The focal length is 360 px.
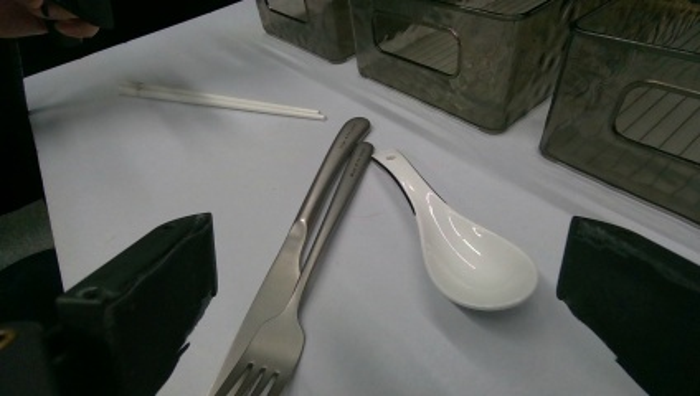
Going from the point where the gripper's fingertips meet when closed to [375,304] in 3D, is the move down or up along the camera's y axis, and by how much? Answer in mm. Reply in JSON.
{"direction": "down", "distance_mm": 43}

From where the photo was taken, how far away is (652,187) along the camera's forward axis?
0.176 m

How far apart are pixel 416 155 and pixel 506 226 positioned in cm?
7.5

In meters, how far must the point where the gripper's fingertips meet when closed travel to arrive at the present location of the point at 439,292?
0.073

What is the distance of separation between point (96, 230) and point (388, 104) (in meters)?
0.225

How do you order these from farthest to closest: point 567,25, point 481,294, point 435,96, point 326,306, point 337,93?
point 337,93 > point 435,96 > point 567,25 > point 326,306 > point 481,294

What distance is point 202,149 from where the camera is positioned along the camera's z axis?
0.282m

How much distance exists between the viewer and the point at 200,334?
170 mm

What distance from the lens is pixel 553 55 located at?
22.7cm

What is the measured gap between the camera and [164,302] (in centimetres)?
6.8

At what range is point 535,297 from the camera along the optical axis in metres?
0.157

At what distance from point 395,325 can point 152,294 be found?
11.6cm

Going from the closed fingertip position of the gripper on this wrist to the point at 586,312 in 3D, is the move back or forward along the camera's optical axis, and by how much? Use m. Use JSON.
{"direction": "back", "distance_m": 0.034}

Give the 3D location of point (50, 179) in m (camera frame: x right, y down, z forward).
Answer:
(-0.244, -0.016, 0.290)

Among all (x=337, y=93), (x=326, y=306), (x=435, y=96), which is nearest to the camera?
(x=326, y=306)

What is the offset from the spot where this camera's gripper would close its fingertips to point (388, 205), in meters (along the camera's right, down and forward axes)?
(0.014, -0.002, 0.097)

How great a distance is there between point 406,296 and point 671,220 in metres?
0.134

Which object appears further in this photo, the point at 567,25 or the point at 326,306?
the point at 567,25

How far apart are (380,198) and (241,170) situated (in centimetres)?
10.5

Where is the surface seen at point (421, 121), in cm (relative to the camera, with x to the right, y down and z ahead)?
(5.3, -5.6, 26.1)

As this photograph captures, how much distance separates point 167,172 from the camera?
0.882 ft

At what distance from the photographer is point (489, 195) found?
20.2 cm

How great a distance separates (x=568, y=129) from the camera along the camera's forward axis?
0.195m

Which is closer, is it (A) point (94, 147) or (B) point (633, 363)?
(B) point (633, 363)

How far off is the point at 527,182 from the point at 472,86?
0.071 m

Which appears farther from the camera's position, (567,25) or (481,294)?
(567,25)

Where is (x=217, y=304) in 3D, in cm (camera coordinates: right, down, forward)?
(-6.7, 5.4, 18.1)
